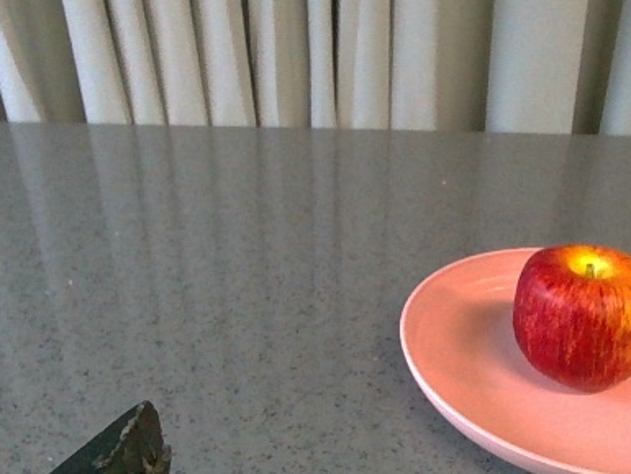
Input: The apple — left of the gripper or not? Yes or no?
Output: no
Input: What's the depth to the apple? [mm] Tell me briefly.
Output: Somewhere near 305 millimeters.
